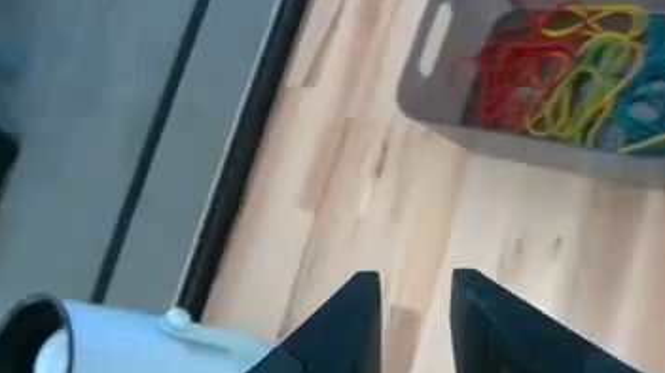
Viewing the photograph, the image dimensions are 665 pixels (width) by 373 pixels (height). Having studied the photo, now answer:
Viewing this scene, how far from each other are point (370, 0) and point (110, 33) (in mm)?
2345

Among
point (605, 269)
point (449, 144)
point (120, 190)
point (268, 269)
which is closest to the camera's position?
point (605, 269)

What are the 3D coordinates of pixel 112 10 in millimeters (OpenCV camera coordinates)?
(-950, -764, 2708)

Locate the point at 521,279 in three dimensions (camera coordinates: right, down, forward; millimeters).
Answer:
(132, 64, 419)

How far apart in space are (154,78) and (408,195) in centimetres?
205.1

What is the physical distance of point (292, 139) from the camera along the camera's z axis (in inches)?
23.12

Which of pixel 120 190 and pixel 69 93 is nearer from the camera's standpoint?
pixel 120 190

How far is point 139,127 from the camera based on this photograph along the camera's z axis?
2.325m

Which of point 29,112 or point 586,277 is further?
point 29,112

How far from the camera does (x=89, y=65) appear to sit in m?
2.672

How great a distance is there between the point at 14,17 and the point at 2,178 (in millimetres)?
1014

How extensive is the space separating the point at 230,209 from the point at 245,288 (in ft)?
0.268

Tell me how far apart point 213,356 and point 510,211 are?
0.246m

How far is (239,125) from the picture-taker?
61.6 centimetres

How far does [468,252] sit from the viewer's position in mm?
448

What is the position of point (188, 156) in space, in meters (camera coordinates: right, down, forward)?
(-0.483, -0.102, 2.099)

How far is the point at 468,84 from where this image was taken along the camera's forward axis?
0.478 meters

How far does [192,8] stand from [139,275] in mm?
1020

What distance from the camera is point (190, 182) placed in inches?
80.77

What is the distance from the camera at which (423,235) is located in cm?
47.4

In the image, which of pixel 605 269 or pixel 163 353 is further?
pixel 163 353

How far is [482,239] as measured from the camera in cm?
44.5

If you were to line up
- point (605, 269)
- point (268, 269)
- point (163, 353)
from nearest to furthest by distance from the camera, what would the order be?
point (605, 269)
point (163, 353)
point (268, 269)
